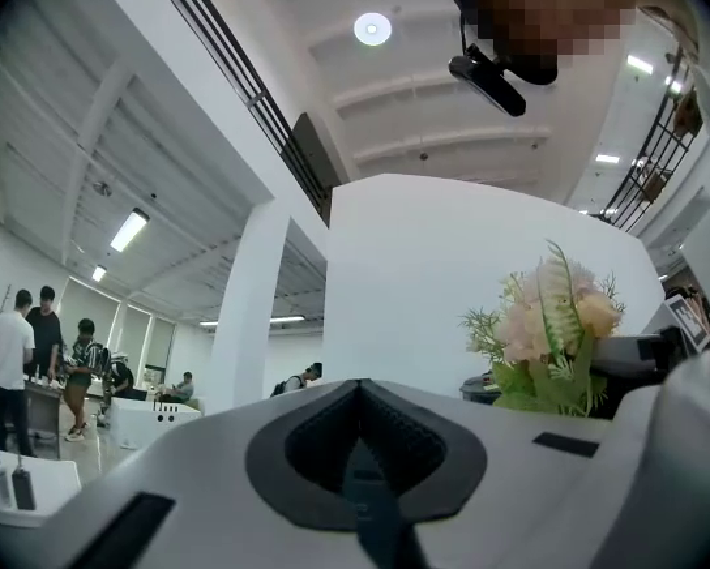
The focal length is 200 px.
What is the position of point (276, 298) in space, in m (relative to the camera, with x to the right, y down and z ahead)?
(-1.656, 0.288, 3.979)

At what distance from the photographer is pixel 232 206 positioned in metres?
1.82

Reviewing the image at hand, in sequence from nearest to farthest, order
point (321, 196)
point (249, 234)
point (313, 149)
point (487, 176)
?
point (249, 234) < point (321, 196) < point (313, 149) < point (487, 176)

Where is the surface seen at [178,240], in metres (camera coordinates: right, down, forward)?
(-2.491, -0.614, 2.213)

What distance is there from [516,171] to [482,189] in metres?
5.24

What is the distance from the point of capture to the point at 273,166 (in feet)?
4.74

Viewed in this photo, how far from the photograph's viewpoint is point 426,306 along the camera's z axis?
68.21 inches

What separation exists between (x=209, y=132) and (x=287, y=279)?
2.60 meters

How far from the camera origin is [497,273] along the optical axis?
5.329 feet

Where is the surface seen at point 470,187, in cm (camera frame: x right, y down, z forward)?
(147.3, -125.0, 215.7)

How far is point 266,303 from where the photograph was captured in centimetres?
120.0

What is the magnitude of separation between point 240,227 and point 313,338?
3.62m

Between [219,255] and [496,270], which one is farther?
[219,255]

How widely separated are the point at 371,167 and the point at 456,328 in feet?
18.21

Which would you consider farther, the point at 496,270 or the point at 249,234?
the point at 496,270

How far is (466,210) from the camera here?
2.02 m

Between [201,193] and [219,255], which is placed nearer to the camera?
[201,193]

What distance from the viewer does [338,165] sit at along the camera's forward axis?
13.209 ft

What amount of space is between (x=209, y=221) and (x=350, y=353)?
215.7cm

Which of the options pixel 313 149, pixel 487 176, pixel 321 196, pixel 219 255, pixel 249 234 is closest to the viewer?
pixel 249 234

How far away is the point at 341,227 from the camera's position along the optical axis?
2.50 metres

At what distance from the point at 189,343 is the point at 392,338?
225.74 inches

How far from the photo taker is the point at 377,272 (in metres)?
2.04
